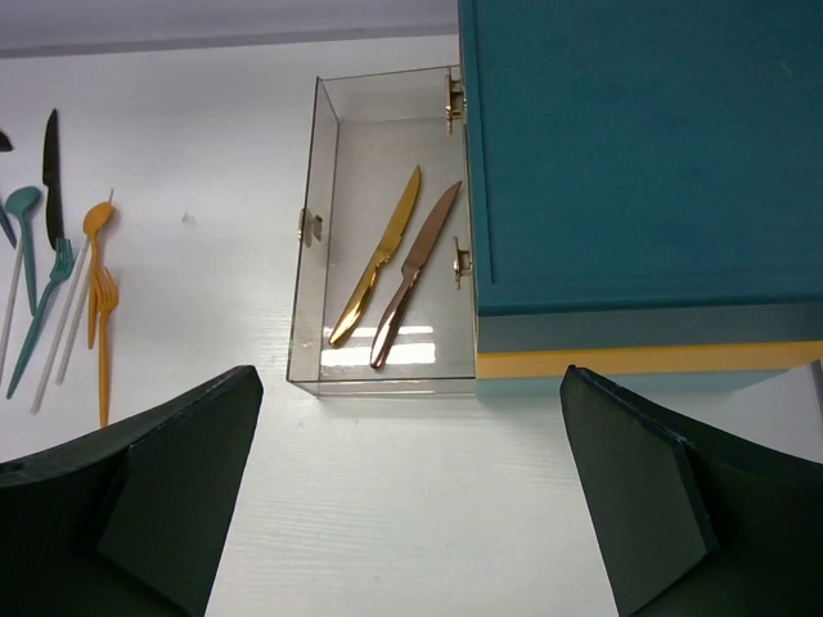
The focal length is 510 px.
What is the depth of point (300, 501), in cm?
44.7
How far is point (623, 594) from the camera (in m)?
0.106
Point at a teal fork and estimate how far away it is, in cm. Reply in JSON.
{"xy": [64, 260], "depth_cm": 56.3}
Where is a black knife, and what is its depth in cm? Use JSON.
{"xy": [53, 131], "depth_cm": 63.3}
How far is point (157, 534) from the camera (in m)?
0.092
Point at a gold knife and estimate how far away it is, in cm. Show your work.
Location: (392, 234)
Endpoints: (336, 346), (421, 177)
Apparent span = sqrt((421 - 336)^2 + (346 - 177)^2) = 189 px
Real span: about 20.3 cm
Distance = focal length * real span / apparent span = 510 * 20.3 / 189 = 54.8 cm
